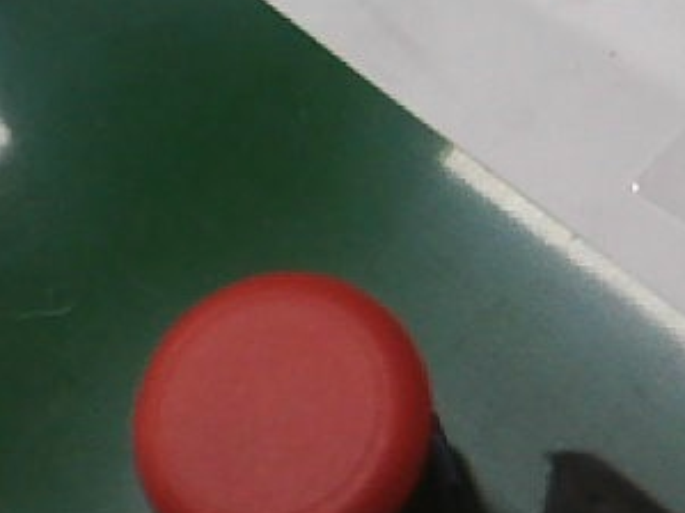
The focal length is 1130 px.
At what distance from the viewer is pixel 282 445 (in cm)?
14.8

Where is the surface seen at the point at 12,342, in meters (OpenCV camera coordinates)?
(-0.070, 0.018, 0.235)

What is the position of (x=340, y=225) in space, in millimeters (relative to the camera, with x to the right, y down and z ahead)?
(-1, -6, 233)

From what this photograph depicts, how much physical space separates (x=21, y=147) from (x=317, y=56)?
0.072 m

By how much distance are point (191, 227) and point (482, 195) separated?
6.1 centimetres

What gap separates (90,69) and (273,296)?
0.129 meters

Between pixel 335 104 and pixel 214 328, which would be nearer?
pixel 214 328

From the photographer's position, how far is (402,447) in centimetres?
14.7

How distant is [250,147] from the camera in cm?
24.6

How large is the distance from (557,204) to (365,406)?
16.6 cm

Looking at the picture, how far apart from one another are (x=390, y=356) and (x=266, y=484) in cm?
2.4

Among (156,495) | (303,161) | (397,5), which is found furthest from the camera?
(397,5)

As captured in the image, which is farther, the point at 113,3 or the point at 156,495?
the point at 113,3

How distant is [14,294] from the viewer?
0.788ft

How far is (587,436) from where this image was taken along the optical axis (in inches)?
8.04

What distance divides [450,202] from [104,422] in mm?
82

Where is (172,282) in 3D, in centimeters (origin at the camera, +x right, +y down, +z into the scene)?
(-3.6, 0.6, 23.4)

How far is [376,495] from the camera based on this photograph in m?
0.144

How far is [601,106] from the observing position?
0.313 metres

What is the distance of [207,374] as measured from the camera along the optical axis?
154mm

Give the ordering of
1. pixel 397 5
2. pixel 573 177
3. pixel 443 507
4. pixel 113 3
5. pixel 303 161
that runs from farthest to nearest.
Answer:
pixel 397 5 → pixel 573 177 → pixel 113 3 → pixel 303 161 → pixel 443 507

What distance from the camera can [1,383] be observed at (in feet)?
0.758

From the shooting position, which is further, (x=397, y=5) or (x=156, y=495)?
(x=397, y=5)
